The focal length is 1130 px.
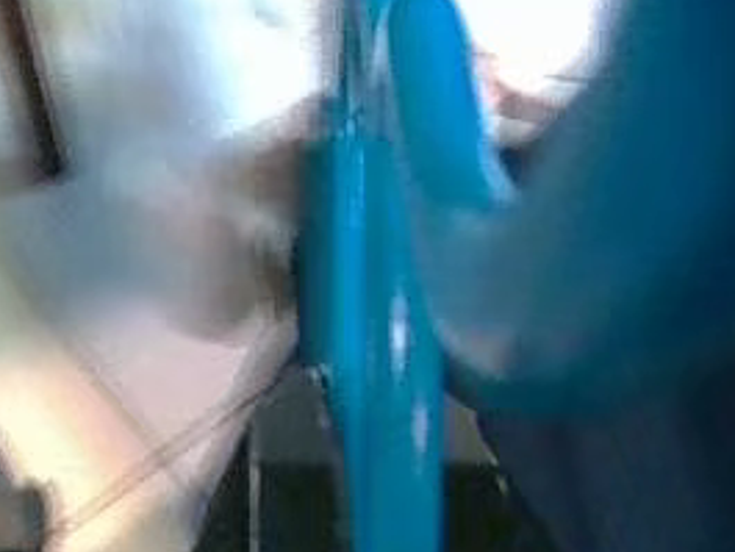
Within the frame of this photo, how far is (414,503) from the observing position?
0.237 ft

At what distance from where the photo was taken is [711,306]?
0.07 metres

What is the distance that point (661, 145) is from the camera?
7.5 cm

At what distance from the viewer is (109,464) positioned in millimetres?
918

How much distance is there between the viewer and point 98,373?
95.2cm

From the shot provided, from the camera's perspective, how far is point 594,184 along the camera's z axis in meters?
0.07

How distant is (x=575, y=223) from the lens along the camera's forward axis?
0.07 m

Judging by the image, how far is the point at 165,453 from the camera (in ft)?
3.08

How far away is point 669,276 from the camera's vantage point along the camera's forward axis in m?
0.07
